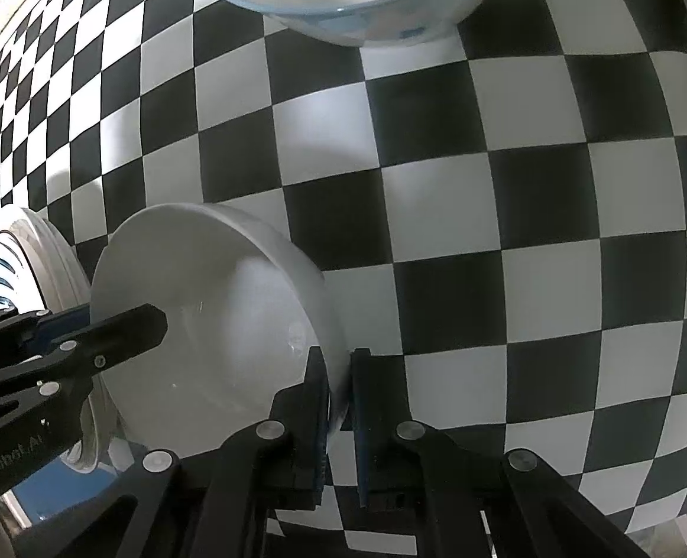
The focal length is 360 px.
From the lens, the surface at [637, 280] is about 10.4 cm away.
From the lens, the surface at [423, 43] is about 11.3 cm away.
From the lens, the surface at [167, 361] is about 15.8 cm away.
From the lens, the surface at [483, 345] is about 12.8 cm away.
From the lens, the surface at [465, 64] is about 11.2 cm away.
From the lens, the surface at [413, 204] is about 12.8 cm away.
